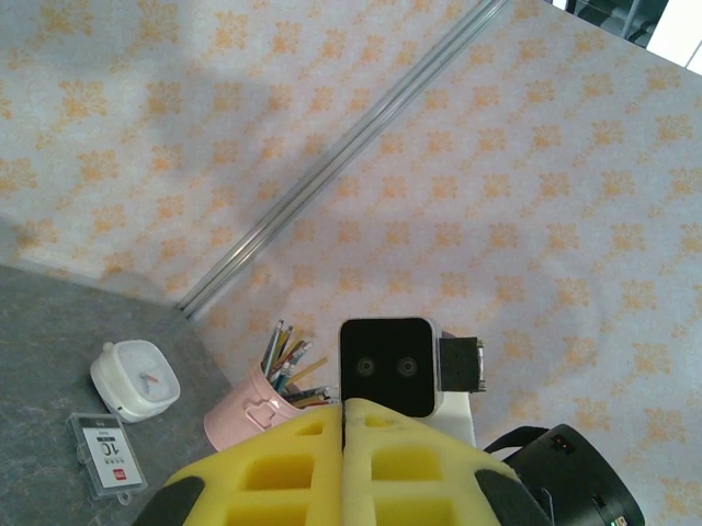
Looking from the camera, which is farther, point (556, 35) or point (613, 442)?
point (556, 35)

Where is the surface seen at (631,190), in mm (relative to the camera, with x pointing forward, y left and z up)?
(701, -468, 121)

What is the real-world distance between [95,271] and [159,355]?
222mm

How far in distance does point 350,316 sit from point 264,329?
174 mm

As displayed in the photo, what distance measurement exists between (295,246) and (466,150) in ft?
1.235

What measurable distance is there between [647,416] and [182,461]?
25.21 inches

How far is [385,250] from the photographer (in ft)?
2.646

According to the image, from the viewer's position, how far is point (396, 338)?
0.184 m

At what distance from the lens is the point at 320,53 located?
680 millimetres

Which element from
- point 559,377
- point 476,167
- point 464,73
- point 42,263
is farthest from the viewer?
point 464,73

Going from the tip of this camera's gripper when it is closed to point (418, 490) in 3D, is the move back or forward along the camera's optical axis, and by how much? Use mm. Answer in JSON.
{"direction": "back", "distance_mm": 35}

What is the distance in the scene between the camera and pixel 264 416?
575 millimetres

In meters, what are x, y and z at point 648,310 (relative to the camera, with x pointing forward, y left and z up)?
(0.651, -0.462, -0.071)

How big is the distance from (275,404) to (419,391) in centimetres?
43.8

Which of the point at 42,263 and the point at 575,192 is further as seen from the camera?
the point at 575,192

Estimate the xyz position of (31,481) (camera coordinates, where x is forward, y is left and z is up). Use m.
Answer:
(0.349, 0.257, -0.178)

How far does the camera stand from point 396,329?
0.607ft

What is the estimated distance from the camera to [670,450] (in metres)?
0.600

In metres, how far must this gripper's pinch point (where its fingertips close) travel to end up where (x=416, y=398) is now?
0.087

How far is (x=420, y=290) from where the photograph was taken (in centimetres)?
76.8

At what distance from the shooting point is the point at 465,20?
0.852m

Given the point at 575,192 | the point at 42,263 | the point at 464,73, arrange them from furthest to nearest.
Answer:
the point at 464,73 → the point at 575,192 → the point at 42,263

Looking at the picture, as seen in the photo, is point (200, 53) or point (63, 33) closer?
point (63, 33)

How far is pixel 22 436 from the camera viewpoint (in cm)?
37.3

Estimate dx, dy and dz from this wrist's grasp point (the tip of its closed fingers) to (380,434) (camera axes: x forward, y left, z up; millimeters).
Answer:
(-19, -5, 5)

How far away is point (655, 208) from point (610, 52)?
308 mm

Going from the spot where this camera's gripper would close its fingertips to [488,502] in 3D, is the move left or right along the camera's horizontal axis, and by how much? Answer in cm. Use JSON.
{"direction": "right", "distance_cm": 1.7}
